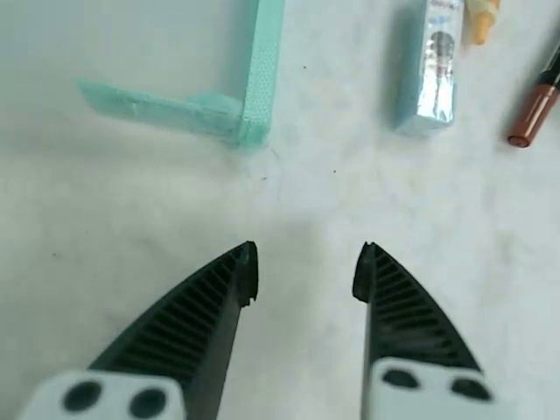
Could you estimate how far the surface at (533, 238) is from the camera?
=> 20.7 centimetres
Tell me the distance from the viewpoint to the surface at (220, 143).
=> 18.7 centimetres
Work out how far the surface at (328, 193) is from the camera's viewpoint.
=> 19.2 centimetres
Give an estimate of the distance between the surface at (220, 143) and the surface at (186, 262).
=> 5.8 centimetres
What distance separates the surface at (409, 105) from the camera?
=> 19.8 centimetres
